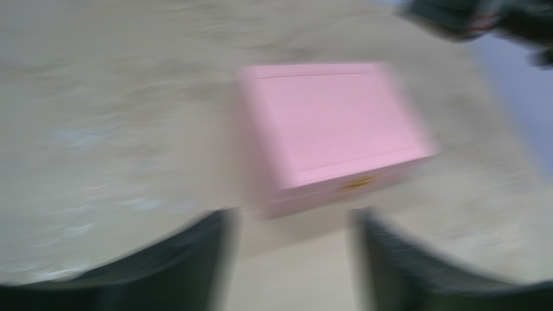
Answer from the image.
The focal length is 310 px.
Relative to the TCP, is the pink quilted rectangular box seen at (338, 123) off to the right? yep
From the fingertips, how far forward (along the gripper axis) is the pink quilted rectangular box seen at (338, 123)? 8.9 inches
